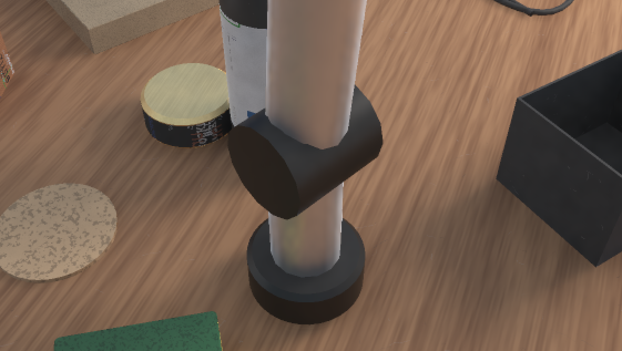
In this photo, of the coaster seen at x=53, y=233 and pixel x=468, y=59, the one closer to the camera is the coaster seen at x=53, y=233.
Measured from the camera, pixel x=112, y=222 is five hundred sixty-three millimetres away.
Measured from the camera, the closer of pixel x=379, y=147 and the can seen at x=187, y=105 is pixel x=379, y=147.
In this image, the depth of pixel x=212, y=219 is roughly five hundred seventy millimetres.
